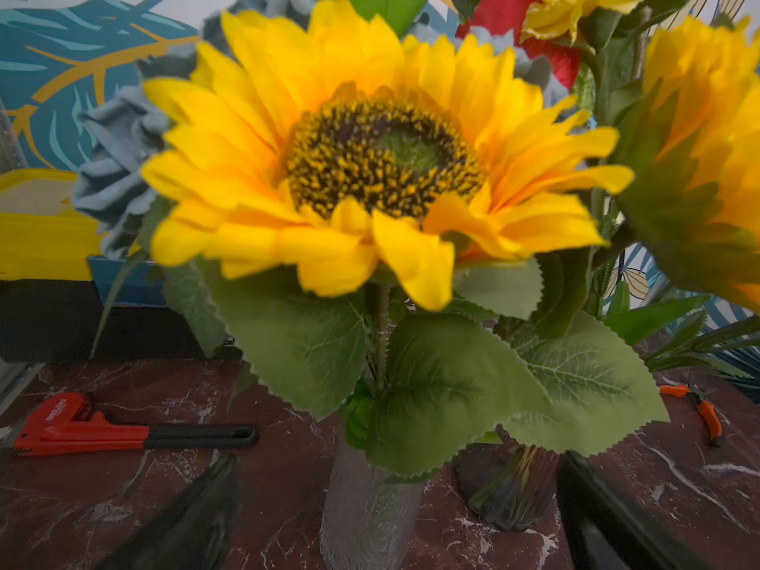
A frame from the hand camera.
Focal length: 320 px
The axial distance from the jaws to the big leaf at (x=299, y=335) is nineteen millimetres.
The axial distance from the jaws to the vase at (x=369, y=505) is sixty-seven millimetres.
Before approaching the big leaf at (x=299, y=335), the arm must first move thirty-one millimetres to the left and thirty millimetres up.
